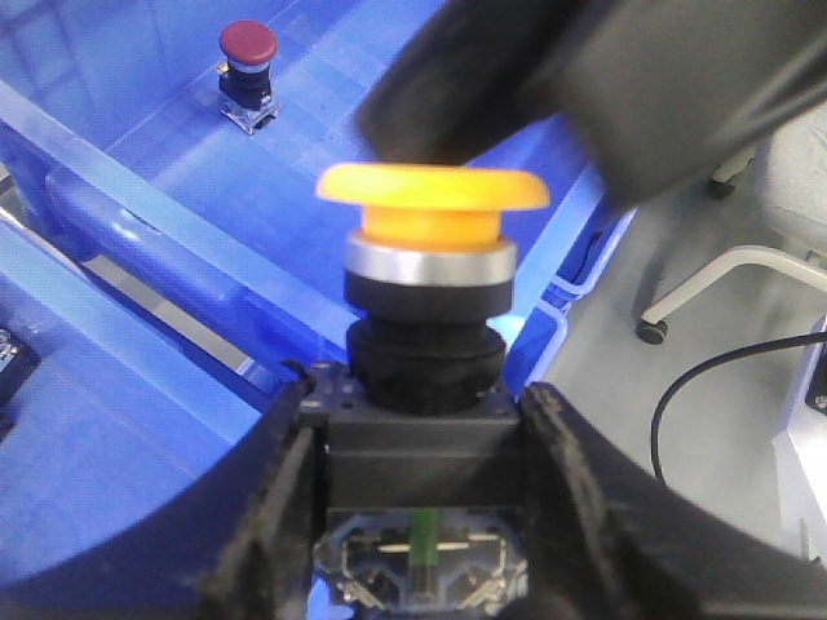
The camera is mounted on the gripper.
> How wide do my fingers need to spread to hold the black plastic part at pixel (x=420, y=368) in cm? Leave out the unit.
1.5
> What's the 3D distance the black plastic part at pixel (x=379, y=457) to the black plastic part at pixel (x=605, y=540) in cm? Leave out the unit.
3.9
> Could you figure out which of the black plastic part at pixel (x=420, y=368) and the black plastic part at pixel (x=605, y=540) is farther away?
black plastic part at pixel (x=420, y=368)
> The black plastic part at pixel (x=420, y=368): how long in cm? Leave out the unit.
2.6
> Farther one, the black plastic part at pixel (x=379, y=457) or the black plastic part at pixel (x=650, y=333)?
black plastic part at pixel (x=650, y=333)
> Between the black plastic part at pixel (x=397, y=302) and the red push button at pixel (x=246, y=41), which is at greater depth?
red push button
